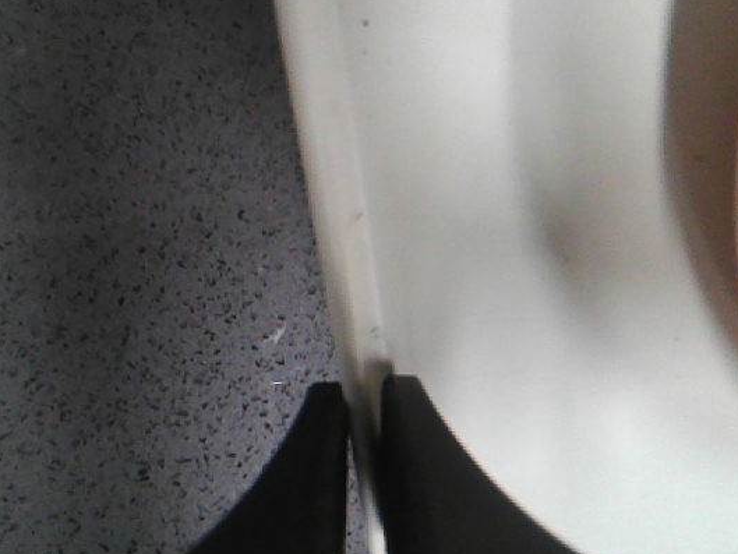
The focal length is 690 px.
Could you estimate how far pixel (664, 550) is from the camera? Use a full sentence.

Pixel (664, 550) has a depth from the camera of 6.3 in.

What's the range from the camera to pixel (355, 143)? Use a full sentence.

The range from the camera to pixel (355, 143) is 5.1 in.

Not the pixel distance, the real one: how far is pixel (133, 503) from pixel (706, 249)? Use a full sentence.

The vector from pixel (133, 503) to pixel (706, 249) has a length of 7.2 in.

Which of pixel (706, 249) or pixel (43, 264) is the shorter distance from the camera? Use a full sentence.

Of pixel (706, 249) and pixel (43, 264), the lower depth value goes to pixel (706, 249).

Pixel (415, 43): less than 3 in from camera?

no

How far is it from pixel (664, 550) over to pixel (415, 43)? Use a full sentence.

Pixel (664, 550) and pixel (415, 43) are 4.9 in apart.

